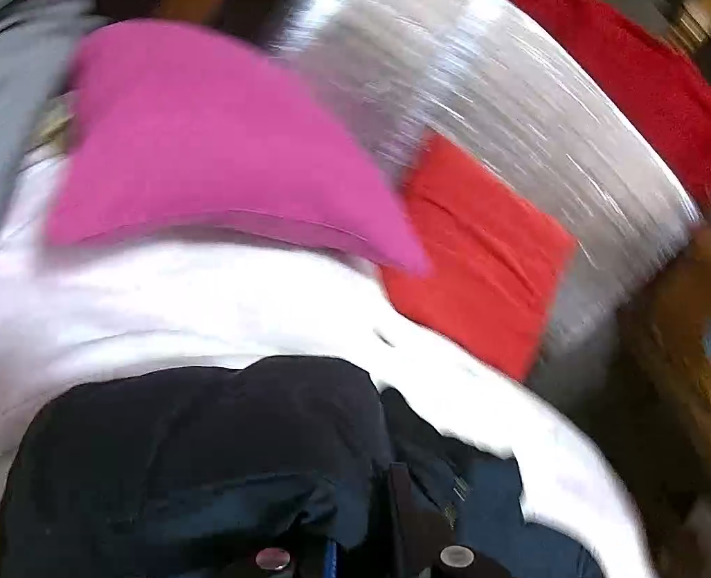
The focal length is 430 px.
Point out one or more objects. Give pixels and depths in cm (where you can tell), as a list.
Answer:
- silver quilted mat (466, 78): 72.6 cm
- pink pillow (212, 147): 29.3 cm
- red cushion (482, 253): 74.0 cm
- jacket (191, 446)

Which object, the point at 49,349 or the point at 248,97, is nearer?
the point at 49,349

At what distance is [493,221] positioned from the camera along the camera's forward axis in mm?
766

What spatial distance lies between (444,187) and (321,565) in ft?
2.437

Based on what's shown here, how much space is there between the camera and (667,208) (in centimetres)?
76.1

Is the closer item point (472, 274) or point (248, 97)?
point (248, 97)

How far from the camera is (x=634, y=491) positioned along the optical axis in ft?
2.631

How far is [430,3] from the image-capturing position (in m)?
0.659

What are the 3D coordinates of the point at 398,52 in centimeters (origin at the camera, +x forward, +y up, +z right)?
(71.2, 45.3, 7.8)

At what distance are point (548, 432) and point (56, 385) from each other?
650 millimetres

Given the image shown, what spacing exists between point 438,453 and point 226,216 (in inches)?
9.60

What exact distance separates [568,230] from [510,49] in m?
0.402

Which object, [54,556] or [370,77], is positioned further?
[370,77]

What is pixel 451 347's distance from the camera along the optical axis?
619 mm

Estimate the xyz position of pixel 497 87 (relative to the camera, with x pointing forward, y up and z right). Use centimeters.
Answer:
(72.8, 40.2, 26.8)

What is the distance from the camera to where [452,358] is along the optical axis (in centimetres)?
58.7

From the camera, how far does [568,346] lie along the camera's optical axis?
0.957 metres

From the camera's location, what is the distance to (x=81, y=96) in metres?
0.277
